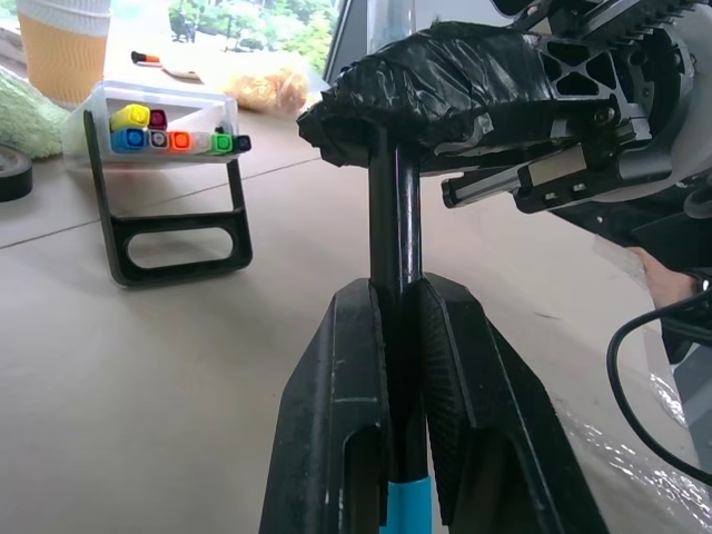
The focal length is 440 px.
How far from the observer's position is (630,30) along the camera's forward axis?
11.8 cm

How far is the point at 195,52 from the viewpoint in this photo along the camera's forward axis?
0.587 meters

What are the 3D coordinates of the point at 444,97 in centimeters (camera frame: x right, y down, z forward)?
(1.9, -3.7, 9.3)

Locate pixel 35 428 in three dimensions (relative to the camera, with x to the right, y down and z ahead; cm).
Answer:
(-11.3, 5.6, 15.2)

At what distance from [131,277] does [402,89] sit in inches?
7.60

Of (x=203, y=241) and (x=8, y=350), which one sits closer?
(x=8, y=350)

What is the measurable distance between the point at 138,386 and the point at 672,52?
21.7 centimetres

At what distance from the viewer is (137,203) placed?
30.0 centimetres

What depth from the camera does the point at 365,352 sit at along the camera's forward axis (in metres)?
0.067

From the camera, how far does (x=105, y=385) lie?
6.91 inches

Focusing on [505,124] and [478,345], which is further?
[505,124]

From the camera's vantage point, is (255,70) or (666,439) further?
(255,70)

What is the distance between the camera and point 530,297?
36.5cm

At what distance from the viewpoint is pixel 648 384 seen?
0.311 m

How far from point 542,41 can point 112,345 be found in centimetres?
19.9

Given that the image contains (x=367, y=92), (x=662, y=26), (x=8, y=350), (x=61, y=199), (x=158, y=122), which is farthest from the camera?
(x=61, y=199)

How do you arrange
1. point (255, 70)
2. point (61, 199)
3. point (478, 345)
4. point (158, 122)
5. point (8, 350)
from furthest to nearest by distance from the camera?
1. point (255, 70)
2. point (61, 199)
3. point (158, 122)
4. point (8, 350)
5. point (478, 345)

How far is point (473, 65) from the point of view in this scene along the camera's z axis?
97mm

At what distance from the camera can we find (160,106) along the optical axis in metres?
0.234

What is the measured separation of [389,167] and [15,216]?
252 mm

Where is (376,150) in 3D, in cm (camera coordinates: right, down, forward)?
(0.5, -2.7, 10.1)

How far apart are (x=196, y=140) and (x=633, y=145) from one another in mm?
199

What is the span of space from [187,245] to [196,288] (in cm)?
4.4
